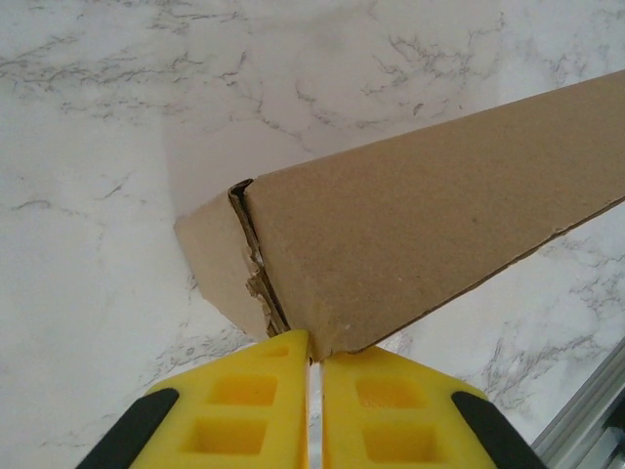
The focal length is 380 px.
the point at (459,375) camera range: 31 cm
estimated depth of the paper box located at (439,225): 10 cm
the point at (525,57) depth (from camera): 38 cm
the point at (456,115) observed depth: 34 cm
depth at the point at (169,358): 23 cm
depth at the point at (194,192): 24 cm
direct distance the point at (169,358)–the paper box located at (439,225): 19 cm
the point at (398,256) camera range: 9 cm
